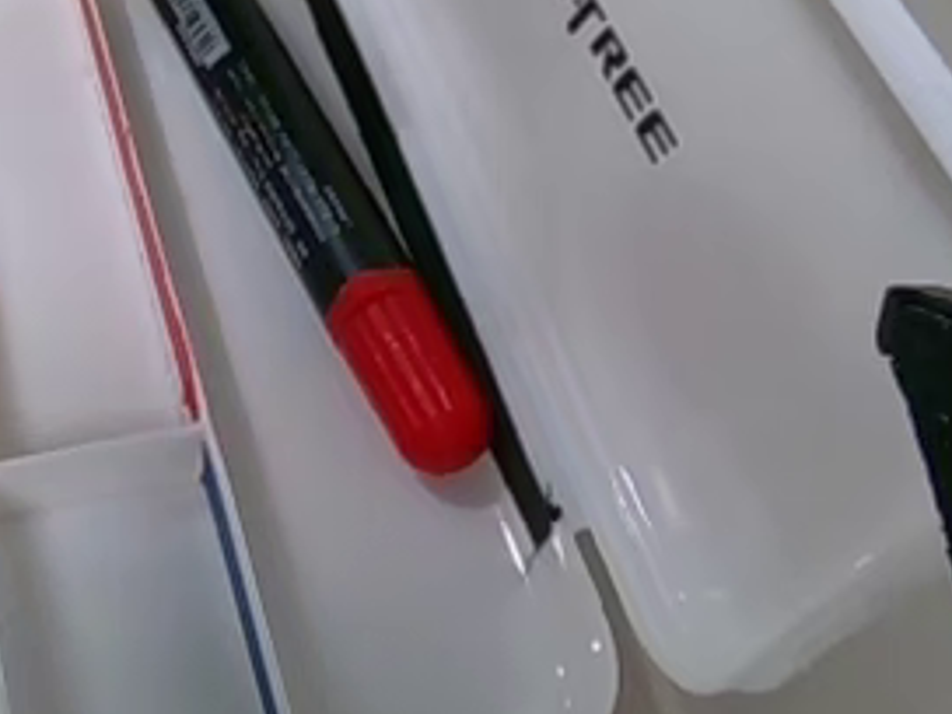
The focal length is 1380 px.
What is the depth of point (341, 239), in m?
0.236
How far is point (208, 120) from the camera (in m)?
0.268
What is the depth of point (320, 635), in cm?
20.9
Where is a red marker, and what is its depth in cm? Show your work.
Location: (376, 309)
Edge pixels: (271, 221), (356, 173)
Span in the image = sqrt((356 - 271)**2 + (221 - 173)**2) = 98 px
True span ~ 1.7 cm
Distance from the camera = focal length * true span / span in the image = 1380 * 1.7 / 98 = 23.9 cm
